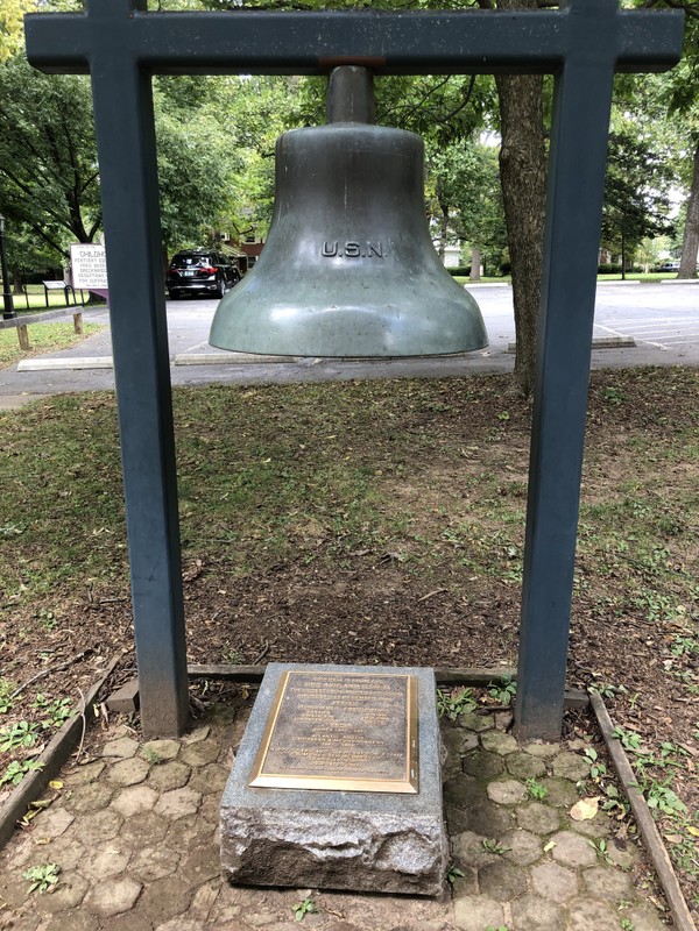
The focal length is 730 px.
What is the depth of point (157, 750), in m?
2.795
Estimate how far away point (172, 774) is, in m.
2.652
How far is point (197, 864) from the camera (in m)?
2.270
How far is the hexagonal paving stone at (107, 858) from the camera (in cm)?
228.9
